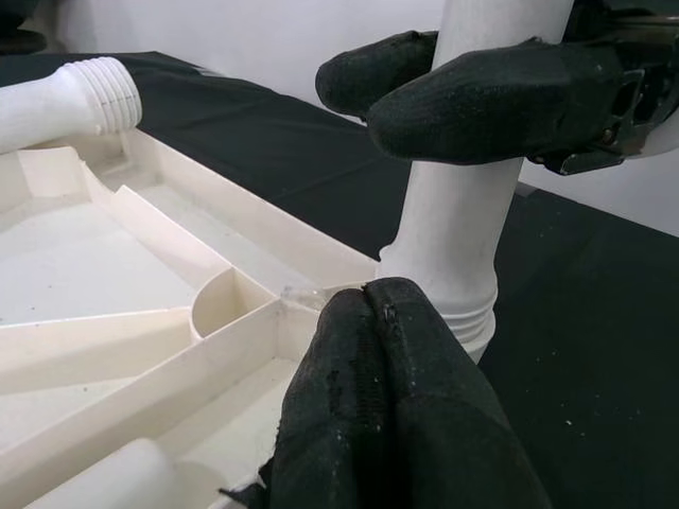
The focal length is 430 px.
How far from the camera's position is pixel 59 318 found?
0.190 m

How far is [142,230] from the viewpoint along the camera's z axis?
0.243 metres

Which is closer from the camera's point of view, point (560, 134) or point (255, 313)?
point (560, 134)

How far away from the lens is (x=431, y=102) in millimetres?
96

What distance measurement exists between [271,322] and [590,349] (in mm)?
170

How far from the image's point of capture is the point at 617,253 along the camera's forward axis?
31.8cm

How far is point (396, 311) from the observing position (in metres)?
0.075

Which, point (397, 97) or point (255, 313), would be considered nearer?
point (397, 97)

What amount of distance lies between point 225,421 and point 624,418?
0.176 m

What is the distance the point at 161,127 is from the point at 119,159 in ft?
0.403

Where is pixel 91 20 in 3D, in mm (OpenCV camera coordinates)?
(-511, -464, 857)

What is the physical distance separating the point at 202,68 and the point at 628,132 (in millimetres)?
701

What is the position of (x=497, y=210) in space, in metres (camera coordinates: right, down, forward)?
(0.050, -0.014, 0.143)

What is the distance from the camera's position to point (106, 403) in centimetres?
13.7

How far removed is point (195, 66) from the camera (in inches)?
27.33

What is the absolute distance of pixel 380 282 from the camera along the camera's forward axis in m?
0.091

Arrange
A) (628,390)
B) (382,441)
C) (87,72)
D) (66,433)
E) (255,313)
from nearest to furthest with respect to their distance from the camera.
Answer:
1. (382,441)
2. (66,433)
3. (255,313)
4. (628,390)
5. (87,72)

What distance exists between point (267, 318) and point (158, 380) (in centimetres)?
4.7

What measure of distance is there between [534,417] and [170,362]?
0.507ft

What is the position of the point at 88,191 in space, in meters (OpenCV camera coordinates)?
(-0.165, -0.039, 0.273)

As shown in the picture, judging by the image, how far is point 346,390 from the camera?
6.2 centimetres

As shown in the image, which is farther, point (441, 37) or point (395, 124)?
point (441, 37)

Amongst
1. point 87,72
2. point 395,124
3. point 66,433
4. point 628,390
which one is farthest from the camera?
point 87,72
